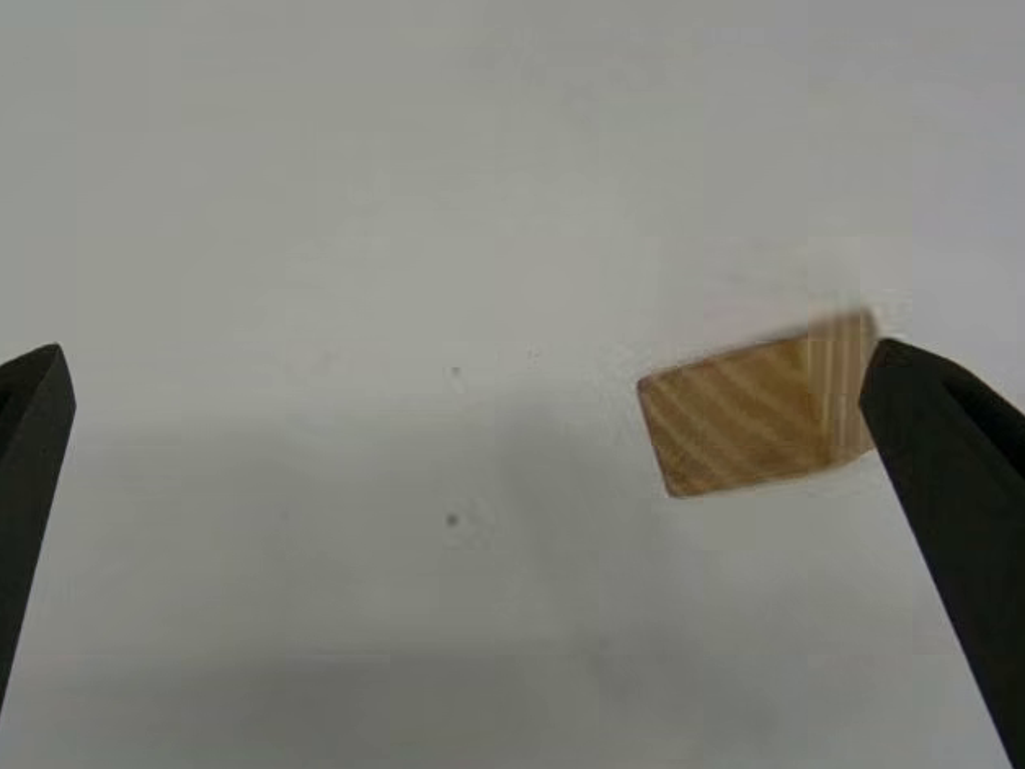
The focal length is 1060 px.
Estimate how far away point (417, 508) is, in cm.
21.0
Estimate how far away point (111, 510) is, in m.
0.21
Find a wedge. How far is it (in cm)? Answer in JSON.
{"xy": [758, 412], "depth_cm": 20.2}
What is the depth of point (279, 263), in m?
0.21
